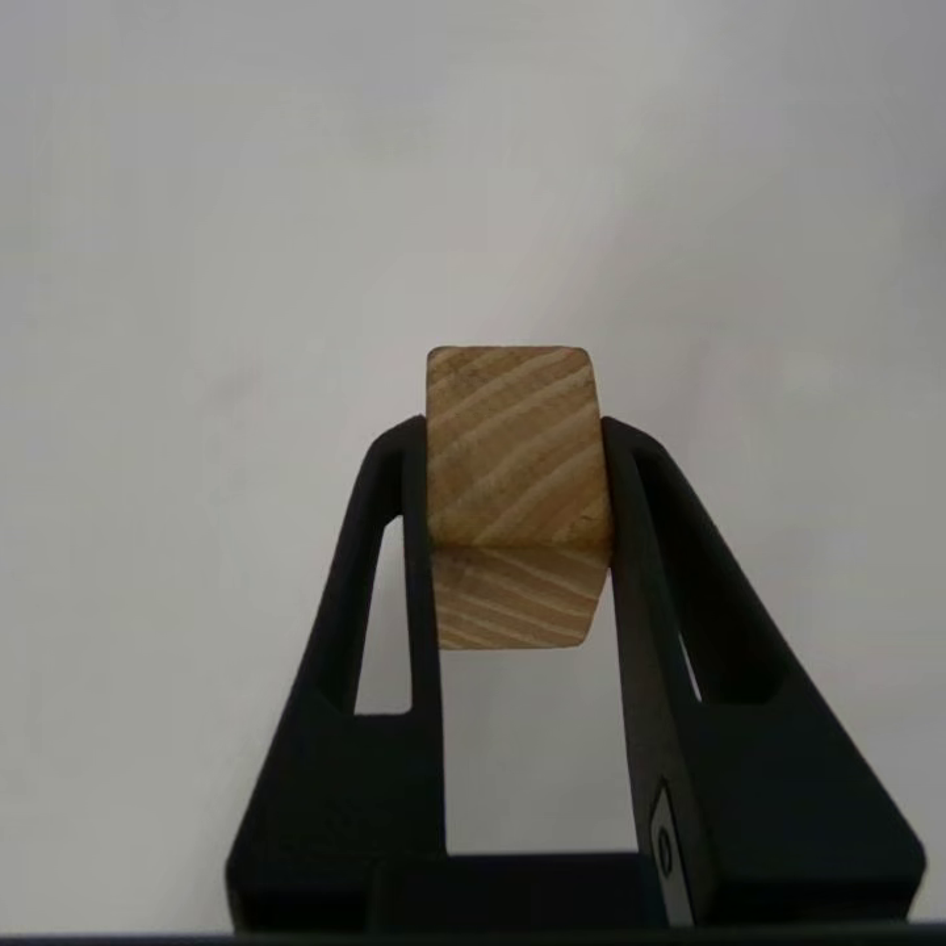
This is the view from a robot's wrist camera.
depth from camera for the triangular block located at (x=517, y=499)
Its depth is about 11.9 cm.
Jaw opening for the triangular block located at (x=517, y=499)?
2.5 cm wide.
